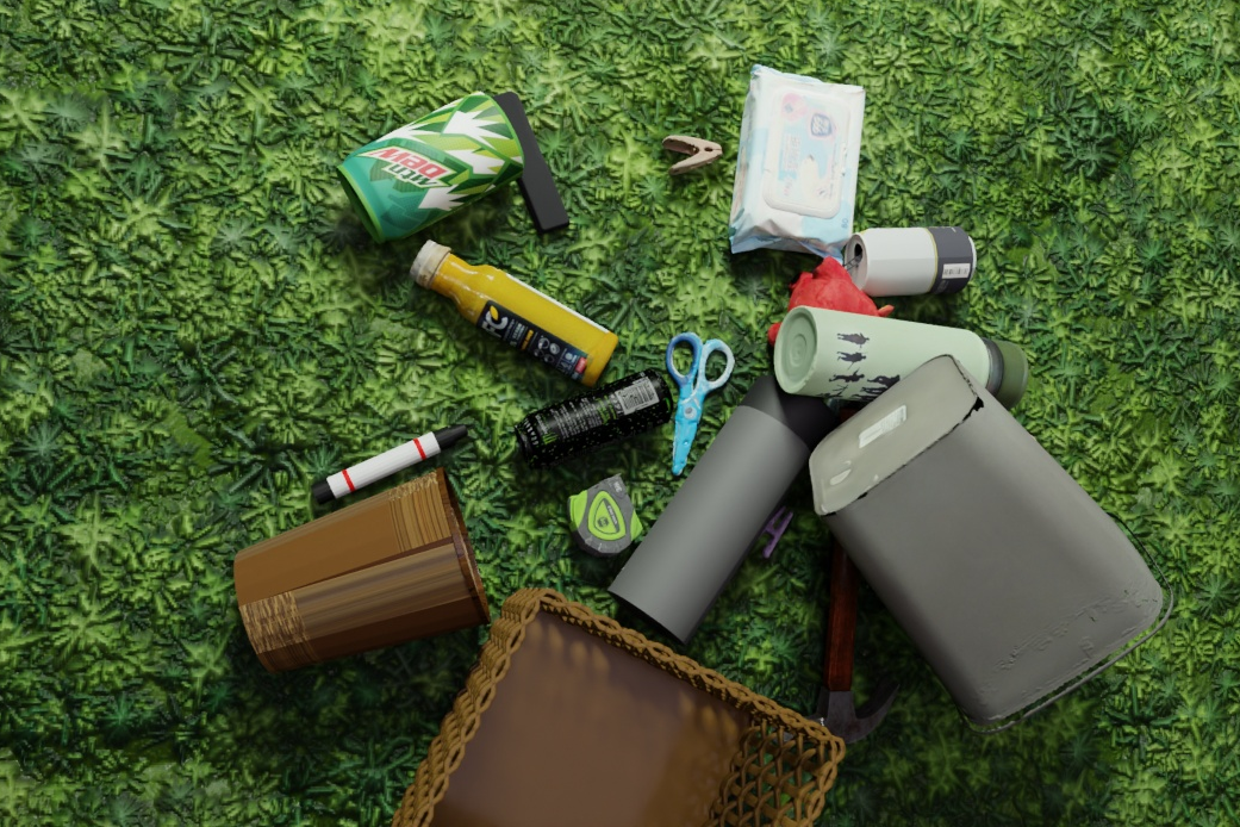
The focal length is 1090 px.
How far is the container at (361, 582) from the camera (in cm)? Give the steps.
Edge pixels: (239, 609), (471, 543)
Actual size across the line of sight ≈ 19.1 cm
Size in the image = √((471 - 239)² + (609 - 543)²) = 241 px
Depth = focal length × actual size / size in the image = 1090 × 19.1 / 241 = 86.4 cm
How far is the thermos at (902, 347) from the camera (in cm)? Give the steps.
Edge pixels: (774, 346), (1027, 378)
Actual size across the line of sight ≈ 22.7 cm
Size in the image = √((1027 - 774)² + (378 - 346)²) = 255 px
Depth = focal length × actual size / size in the image = 1090 × 22.7 / 255 = 97.0 cm
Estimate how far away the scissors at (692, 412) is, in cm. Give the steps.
Edge pixels: (676, 335), (683, 471)
Actual size across the line of sight ≈ 12.6 cm
Size in the image = √((683 - 676)² + (471 - 335)²) = 136 px
Depth = focal length × actual size / size in the image = 1090 × 12.6 / 136 = 101.0 cm
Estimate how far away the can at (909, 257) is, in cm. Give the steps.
Edge pixels: (843, 264), (976, 258)
Actual size across the line of sight ≈ 12.8 cm
Size in the image = √((976 - 843)² + (264 - 258)²) = 133 px
Depth = focal length × actual size / size in the image = 1090 × 12.8 / 133 = 104.9 cm
